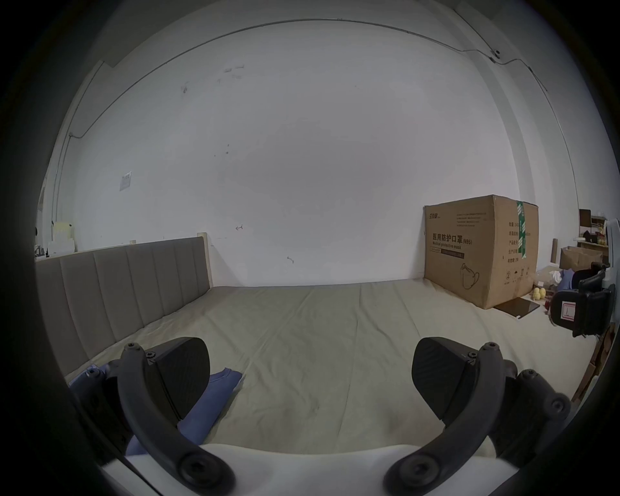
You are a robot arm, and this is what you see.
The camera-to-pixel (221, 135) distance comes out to 106.8 cm.
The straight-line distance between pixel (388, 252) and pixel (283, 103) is 127.1 cm.
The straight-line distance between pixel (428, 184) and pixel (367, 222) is 54.1 cm.
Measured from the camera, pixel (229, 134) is 106.6 cm away.
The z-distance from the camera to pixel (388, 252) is 112.4 cm.
